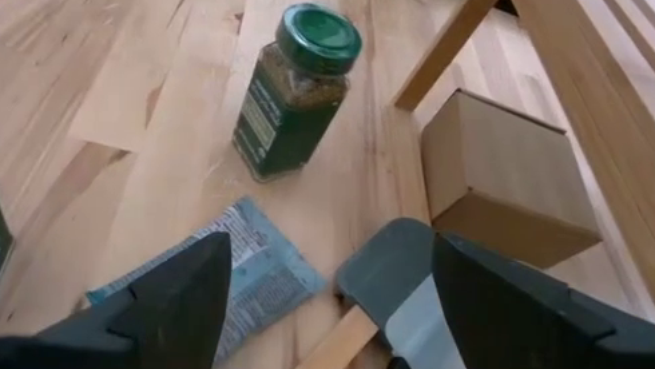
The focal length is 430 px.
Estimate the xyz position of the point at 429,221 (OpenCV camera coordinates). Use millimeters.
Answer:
(72, 26, 318)

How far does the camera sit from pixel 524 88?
0.496 metres

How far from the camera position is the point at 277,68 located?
0.231 m

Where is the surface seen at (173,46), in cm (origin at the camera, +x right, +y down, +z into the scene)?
(-12.0, -10.7, 32.7)

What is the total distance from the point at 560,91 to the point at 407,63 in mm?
248

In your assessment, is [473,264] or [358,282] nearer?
[473,264]

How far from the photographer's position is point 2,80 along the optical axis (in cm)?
25.3

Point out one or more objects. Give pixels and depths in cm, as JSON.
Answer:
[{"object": "grey pouch", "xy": [255, 273], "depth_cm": 22.8}]

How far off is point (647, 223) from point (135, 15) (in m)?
0.347

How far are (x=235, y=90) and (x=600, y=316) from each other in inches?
11.67

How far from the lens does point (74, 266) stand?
8.32 inches

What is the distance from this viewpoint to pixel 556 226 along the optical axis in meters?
0.300

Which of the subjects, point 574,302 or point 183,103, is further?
point 183,103

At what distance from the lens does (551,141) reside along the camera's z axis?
355 millimetres

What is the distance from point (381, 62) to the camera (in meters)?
0.421

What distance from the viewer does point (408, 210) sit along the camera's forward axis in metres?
0.319

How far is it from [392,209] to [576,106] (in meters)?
0.149

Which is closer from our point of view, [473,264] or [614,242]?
[473,264]
